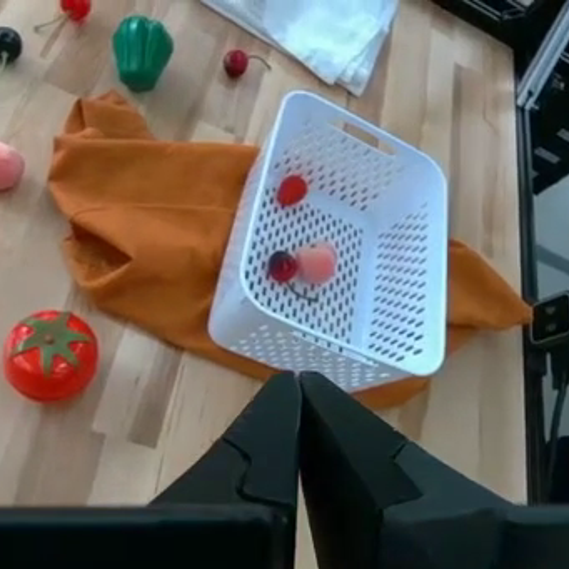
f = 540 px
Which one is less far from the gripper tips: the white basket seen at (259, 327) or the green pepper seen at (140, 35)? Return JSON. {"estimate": "white basket"}
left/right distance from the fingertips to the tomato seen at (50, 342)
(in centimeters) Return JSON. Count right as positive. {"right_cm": -12.9}
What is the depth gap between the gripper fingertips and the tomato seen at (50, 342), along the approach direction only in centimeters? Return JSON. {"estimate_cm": 18.6}
